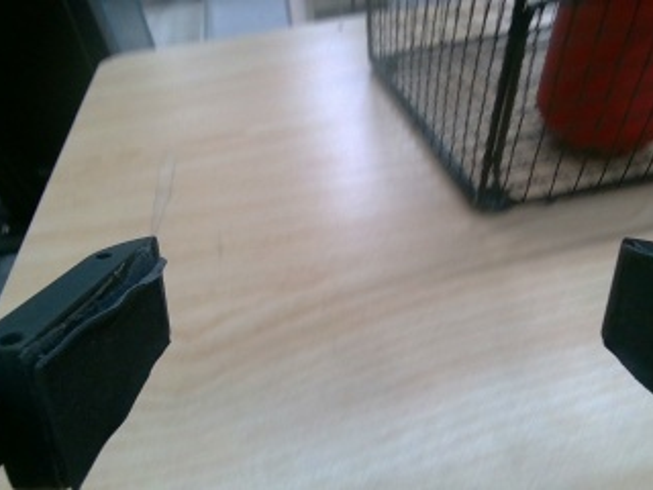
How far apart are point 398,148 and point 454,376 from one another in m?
0.158

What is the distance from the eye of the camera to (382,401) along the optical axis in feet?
0.532

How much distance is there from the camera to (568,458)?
5.59 inches

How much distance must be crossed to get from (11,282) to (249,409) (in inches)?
5.90

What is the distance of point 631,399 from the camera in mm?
153

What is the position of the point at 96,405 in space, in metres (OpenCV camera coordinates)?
(-0.034, 0.024, 0.066)

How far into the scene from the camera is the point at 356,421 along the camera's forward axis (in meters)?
0.158

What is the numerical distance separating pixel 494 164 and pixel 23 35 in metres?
1.240

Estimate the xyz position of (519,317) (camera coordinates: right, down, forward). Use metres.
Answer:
(0.080, 0.030, 0.181)

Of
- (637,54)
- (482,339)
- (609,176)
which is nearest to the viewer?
(482,339)

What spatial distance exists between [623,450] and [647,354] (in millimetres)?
92

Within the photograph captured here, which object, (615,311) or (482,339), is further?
(482,339)

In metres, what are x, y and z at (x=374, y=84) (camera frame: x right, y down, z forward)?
(0.037, -0.125, 0.344)

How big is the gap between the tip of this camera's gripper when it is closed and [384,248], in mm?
107

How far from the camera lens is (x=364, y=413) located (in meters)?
0.160

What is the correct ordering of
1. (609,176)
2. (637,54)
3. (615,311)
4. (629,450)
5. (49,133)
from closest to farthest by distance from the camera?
(615,311) < (629,450) < (637,54) < (609,176) < (49,133)

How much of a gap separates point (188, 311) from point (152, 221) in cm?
7.5

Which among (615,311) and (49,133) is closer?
(615,311)

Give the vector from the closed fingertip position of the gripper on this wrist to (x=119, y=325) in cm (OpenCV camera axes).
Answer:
(-4.6, 1.1, -4.0)

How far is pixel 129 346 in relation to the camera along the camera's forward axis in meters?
0.074

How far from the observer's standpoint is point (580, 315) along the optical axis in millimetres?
178

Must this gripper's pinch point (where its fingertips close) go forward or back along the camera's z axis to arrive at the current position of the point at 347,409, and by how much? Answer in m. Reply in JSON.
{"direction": "forward", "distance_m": 0.050}

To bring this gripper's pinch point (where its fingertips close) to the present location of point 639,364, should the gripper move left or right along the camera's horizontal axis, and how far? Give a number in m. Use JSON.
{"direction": "right", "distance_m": 0.043}

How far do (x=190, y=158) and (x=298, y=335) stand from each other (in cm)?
16.4

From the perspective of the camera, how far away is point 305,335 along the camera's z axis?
0.185 metres

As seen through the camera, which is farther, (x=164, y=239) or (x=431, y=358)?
(x=164, y=239)

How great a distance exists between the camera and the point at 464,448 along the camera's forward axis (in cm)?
14.8
